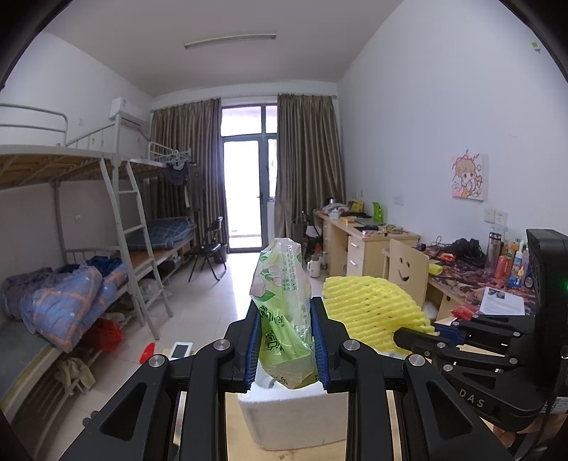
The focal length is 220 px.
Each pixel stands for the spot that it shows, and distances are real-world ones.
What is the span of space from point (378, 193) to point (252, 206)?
2122mm

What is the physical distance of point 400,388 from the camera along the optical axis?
0.201 ft

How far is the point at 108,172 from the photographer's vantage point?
4.310ft

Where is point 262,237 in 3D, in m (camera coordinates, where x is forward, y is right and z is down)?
(3.807, -0.403, -0.175)

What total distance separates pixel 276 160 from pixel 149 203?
2359 millimetres

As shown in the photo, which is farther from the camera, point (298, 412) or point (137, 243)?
point (137, 243)

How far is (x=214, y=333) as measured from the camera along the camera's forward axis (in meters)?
1.620

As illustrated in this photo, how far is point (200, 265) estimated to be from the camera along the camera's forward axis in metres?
3.114

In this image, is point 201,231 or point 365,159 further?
point 201,231

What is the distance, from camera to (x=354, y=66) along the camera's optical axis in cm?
227.7

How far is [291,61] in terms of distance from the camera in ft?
7.921

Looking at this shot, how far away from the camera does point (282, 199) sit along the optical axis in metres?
3.502

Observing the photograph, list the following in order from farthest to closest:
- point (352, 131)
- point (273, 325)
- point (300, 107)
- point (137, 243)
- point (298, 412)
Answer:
1. point (300, 107)
2. point (352, 131)
3. point (137, 243)
4. point (298, 412)
5. point (273, 325)

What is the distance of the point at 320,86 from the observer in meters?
3.095

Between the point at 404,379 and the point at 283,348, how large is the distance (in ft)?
0.193

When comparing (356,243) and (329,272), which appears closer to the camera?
(356,243)

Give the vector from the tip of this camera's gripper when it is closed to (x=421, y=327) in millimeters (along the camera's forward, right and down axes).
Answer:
(19, 115, 34)

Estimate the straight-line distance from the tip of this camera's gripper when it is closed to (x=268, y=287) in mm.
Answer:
27

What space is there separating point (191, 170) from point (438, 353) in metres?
3.435

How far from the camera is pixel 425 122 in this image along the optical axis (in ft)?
4.266

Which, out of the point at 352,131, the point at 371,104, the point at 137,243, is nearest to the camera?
the point at 371,104

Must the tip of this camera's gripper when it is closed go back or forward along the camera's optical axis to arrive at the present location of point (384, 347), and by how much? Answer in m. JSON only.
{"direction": "forward", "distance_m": 0.030}

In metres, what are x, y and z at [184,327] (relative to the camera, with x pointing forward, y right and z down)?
(1.662, -0.881, 0.698)

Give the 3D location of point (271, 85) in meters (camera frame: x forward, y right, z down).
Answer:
(3.049, -0.242, -2.826)

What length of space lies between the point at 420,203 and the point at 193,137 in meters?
3.424

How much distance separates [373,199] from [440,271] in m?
1.849

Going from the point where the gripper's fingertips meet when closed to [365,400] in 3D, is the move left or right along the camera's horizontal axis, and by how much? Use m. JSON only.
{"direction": "right", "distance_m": 0.025}
